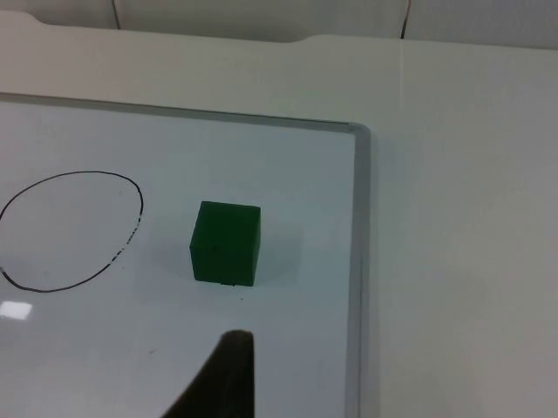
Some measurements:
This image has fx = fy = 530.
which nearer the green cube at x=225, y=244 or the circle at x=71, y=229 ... the green cube
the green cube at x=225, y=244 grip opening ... 5.4 cm
